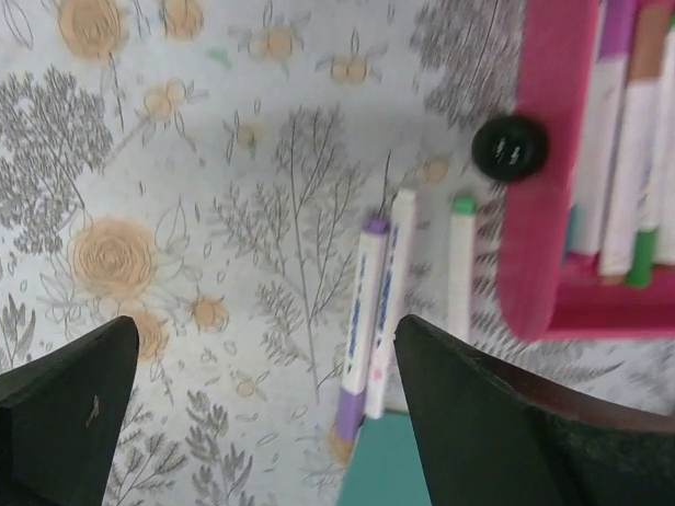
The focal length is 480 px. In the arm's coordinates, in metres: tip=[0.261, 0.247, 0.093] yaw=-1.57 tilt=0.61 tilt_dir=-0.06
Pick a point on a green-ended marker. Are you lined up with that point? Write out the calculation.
Green-ended marker: pixel (649, 199)
Going straight down, the gripper lands at: (260, 256)
Offset right in the picture ≈ 0.181 m
Offset up in the picture ≈ 0.030 m
Picture right, in the arm's axes = (cos(yaw), sin(yaw)) = (cos(-1.57), sin(-1.57)) = (0.001, -1.000)
Picture up, in the arm's axes = (-sin(yaw), cos(yaw)) = (1.000, 0.001)
Move = offset right * picture right + offset up * picture up = 0.181 * (0.001, -1.000) + 0.030 * (1.000, 0.001) = (0.030, -0.181) m
Goal = tip + move = (0.261, 0.247) + (0.030, -0.181) = (0.291, 0.066) m
Distance to move = sqrt(0.030^2 + (-0.181)^2) = 0.183 m
Lined up (within 0.02 m)? 0.183 >= 0.02, so no
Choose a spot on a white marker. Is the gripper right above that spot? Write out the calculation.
White marker: pixel (404, 214)
Going straight down, the gripper lands at: (260, 256)
Offset right in the picture ≈ 0.069 m
Offset up in the picture ≈ 0.022 m
Picture right, in the arm's axes = (cos(yaw), sin(yaw)) = (cos(-1.57), sin(-1.57)) = (0.001, -1.000)
Picture up, in the arm's axes = (-sin(yaw), cos(yaw)) = (1.000, 0.001)
Move = offset right * picture right + offset up * picture up = 0.069 * (0.001, -1.000) + 0.022 * (1.000, 0.001) = (0.022, -0.069) m
Goal = tip + move = (0.261, 0.247) + (0.022, -0.069) = (0.283, 0.178) m
Distance to move = sqrt(0.022^2 + (-0.069)^2) = 0.072 m
Lined up (within 0.02 m)? 0.072 >= 0.02, so no
